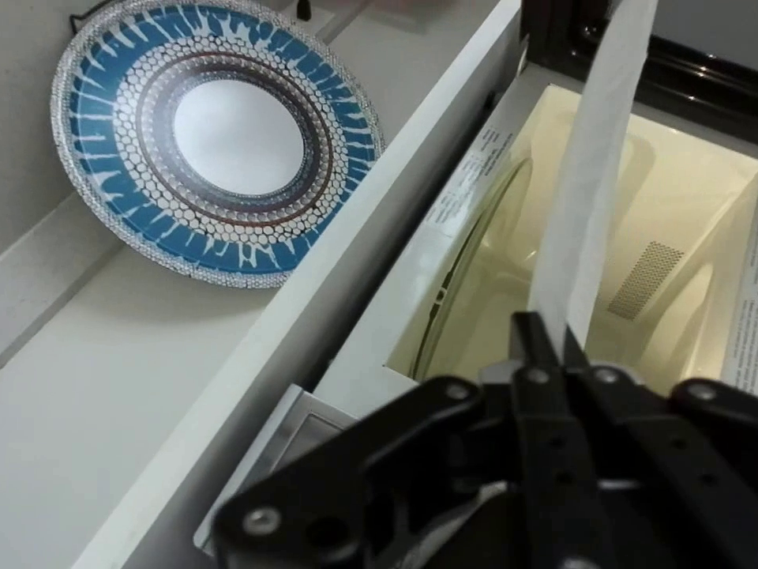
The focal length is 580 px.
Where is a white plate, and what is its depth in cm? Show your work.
Location: (588, 182)
Edge pixels: (559, 170), (616, 181)
Span in pixels = √((616 − 559)² + (181 − 170)²) = 58 px
Actual span ≈ 1.8 cm
Depth = focal length × actual span ÷ span in pixels = 580 × 1.8 ÷ 58 = 18.0 cm
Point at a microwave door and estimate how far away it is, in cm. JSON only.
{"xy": [710, 103], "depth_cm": 46.7}
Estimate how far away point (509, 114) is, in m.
0.490
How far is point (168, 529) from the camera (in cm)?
26.3
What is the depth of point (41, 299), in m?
0.702
